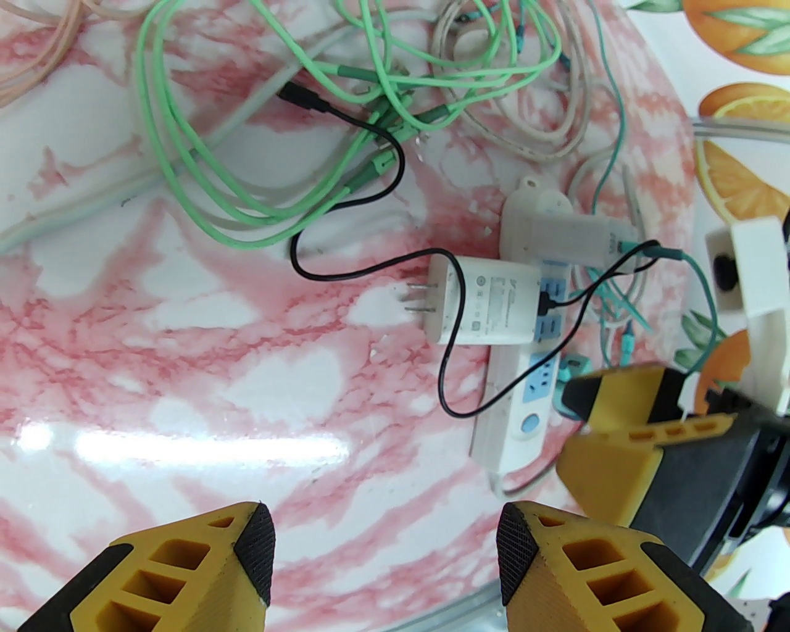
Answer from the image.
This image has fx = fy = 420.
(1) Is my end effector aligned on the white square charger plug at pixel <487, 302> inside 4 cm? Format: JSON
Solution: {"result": false}
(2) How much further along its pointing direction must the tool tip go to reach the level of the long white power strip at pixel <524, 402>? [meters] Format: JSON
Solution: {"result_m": 0.138}
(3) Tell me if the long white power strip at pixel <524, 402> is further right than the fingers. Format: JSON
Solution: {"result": true}
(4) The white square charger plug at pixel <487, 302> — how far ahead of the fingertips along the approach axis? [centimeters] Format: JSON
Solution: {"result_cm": 12.8}
